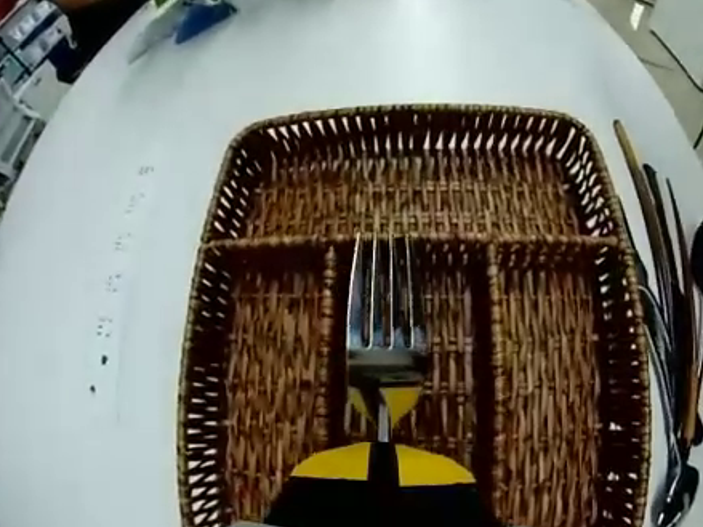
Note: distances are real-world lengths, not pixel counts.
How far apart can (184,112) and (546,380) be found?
44.1 centimetres

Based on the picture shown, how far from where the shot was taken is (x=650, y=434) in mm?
103

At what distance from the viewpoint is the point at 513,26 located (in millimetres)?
305

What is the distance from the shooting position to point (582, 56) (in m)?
0.271

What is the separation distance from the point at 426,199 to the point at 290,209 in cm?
9.8

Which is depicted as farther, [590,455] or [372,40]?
[372,40]

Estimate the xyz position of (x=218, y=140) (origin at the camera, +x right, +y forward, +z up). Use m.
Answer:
(-0.135, 0.305, 0.124)

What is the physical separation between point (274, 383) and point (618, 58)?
20.10 inches

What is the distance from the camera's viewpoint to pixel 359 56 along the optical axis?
31.5cm

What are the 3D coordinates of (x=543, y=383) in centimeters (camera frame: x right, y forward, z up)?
(11.2, 16.6, -7.0)

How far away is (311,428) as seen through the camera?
0.602 feet

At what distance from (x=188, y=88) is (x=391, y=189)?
332mm

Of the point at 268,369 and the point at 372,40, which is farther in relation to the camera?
the point at 372,40

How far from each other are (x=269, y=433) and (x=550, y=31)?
508 mm

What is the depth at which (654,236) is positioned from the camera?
18.5cm

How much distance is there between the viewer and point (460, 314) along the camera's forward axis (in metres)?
0.191

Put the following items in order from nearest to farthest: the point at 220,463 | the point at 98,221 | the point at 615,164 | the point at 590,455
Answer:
the point at 590,455
the point at 220,463
the point at 615,164
the point at 98,221

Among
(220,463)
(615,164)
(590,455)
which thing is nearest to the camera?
(590,455)

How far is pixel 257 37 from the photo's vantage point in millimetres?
382

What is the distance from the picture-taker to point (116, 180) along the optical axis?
33.2cm

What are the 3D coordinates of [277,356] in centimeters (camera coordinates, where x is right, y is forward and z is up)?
(-4.7, 20.4, -5.8)

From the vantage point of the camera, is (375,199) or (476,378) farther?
(375,199)

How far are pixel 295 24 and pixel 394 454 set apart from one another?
0.488m
